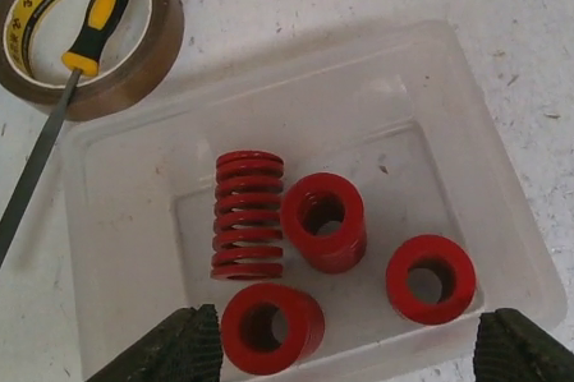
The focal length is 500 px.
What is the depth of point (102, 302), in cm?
22.4
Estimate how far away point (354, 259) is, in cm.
20.2
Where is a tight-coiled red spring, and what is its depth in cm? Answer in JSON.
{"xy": [248, 175], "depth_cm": 20.6}
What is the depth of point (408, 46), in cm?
25.1
